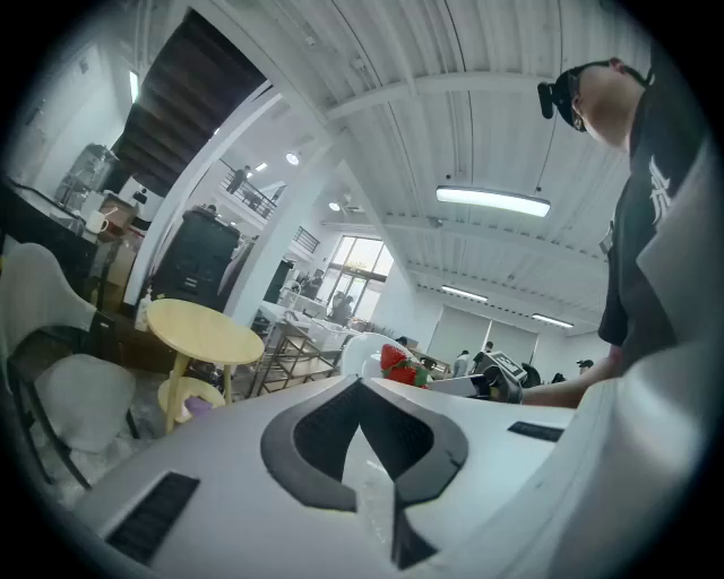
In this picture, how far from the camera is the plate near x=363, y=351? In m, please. Depth: 0.2 metres.
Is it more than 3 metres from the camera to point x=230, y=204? Yep.
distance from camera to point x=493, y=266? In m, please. It's about 2.8 metres away.
